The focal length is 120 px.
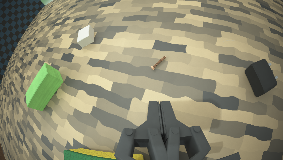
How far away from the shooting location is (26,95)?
15.2 centimetres

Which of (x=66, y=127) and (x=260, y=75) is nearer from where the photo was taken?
(x=260, y=75)

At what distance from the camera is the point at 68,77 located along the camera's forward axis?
0.598 feet

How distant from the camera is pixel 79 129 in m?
0.14

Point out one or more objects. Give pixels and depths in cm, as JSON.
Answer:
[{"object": "bolt", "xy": [157, 62], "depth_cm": 14.2}, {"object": "charger", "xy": [261, 77], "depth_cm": 8.3}, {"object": "block", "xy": [85, 36], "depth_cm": 18.1}]

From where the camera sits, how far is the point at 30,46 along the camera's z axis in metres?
0.33

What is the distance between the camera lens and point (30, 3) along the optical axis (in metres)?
0.48

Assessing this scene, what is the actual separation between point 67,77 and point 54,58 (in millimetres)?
92

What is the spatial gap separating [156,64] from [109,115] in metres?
0.08

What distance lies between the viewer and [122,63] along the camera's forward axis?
0.525 ft

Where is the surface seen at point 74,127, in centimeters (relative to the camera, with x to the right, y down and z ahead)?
(-9.5, 6.7, 14.4)

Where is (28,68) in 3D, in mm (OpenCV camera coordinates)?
(-357, -37, 264)

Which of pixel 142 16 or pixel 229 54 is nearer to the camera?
pixel 229 54

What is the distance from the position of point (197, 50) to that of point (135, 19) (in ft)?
0.39

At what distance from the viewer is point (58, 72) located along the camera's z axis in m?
0.19

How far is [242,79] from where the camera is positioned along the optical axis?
4.29 inches

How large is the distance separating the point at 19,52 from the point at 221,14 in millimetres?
814

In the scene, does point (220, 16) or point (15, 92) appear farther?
point (15, 92)
